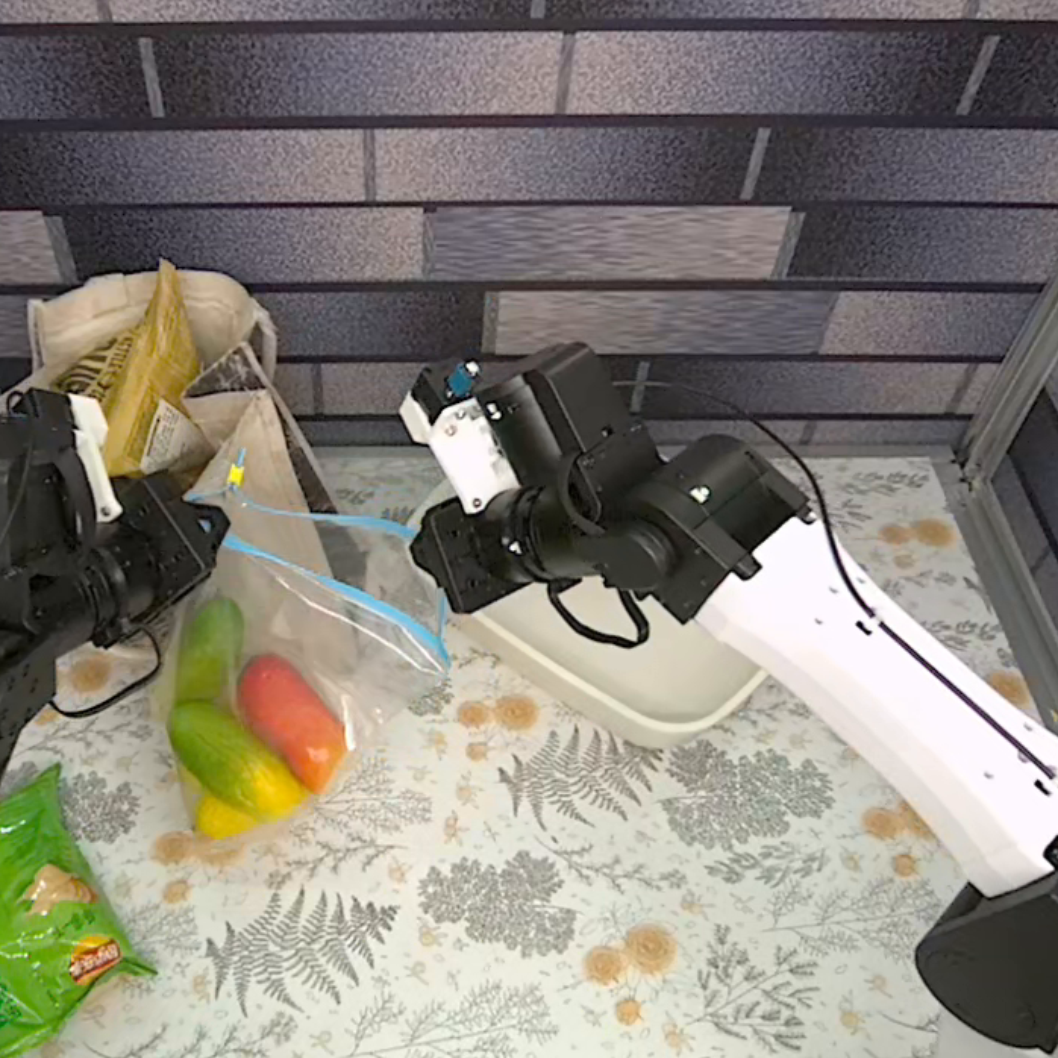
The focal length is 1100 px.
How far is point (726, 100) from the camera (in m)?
0.970
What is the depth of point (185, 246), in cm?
107.0
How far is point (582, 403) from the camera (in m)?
0.557
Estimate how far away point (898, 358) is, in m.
1.187
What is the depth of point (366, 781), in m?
0.982
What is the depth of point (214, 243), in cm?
106.9
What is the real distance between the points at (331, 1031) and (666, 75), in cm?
83.9
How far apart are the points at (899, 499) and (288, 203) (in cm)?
72.2
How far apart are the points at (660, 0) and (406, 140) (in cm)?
24.0
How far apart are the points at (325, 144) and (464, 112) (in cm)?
12.9
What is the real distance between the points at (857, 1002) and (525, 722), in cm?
35.1
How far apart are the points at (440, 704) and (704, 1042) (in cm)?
35.7
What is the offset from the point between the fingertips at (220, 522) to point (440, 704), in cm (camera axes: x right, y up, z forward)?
15.5, -16.1, 30.9
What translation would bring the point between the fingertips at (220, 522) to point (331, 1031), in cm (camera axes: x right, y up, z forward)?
6.4, -38.9, 12.7
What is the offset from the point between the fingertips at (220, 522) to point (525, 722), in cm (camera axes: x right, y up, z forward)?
23.4, -17.8, 30.4
